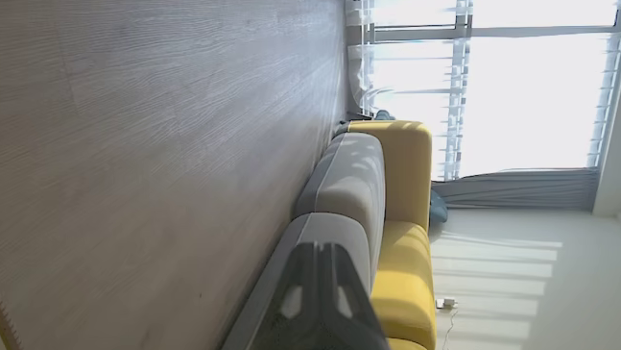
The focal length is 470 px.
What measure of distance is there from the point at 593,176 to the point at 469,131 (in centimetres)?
117.0

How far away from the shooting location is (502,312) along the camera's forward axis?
9.050ft

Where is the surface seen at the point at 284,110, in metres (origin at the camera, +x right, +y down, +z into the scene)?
(-0.109, -0.268, 1.963)

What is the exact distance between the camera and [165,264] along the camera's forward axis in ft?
3.28

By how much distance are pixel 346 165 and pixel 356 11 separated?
1.87m

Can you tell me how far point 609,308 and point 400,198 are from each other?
148.7cm

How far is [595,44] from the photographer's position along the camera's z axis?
3726 mm

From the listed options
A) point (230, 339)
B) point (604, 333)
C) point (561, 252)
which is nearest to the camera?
point (230, 339)

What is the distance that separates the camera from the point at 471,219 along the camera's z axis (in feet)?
12.86

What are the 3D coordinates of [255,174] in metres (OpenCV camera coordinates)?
(-0.188, -0.001, 1.610)

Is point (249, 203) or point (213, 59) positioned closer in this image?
point (213, 59)

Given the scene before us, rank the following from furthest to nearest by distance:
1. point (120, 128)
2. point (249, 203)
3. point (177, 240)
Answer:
point (249, 203) > point (177, 240) > point (120, 128)

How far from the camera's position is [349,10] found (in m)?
3.75

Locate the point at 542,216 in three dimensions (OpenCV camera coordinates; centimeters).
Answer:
(204.5, 36.7, 401.4)

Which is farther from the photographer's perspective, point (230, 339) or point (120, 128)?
point (230, 339)

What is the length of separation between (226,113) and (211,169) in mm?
185

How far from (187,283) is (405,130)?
226.4 centimetres

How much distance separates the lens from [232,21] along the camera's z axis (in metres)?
1.39

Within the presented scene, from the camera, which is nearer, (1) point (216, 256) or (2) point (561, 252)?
(1) point (216, 256)

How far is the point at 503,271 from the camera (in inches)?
124.95

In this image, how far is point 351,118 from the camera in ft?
12.75

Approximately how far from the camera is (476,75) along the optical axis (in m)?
3.91

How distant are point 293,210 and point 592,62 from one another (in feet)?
10.19
